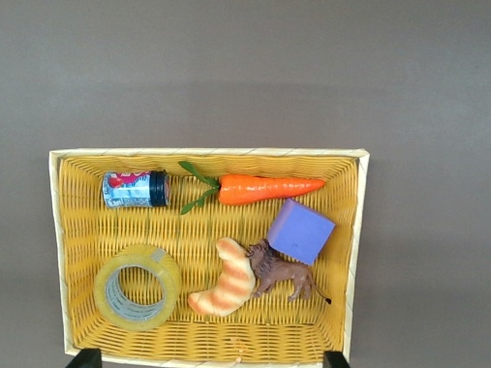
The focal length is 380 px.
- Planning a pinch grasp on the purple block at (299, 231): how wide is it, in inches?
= 2.7
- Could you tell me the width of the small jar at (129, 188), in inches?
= 1.7
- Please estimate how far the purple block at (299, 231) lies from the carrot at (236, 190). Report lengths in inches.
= 3.8
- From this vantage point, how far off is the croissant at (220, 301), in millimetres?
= 515
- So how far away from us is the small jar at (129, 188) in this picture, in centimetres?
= 47.1
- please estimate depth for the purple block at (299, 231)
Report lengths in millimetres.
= 468
